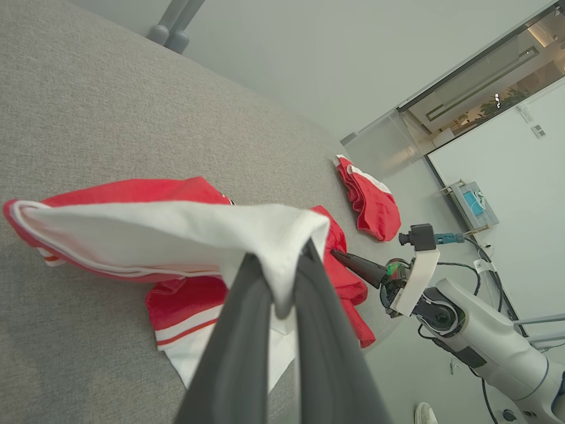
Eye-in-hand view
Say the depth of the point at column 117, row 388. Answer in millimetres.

187 millimetres

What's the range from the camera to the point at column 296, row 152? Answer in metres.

0.507 metres

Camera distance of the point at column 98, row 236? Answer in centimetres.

10.5 centimetres

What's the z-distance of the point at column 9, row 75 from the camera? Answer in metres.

0.203 metres

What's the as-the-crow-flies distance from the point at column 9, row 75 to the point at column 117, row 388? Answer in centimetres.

24.7 centimetres

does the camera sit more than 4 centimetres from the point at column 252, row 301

Yes

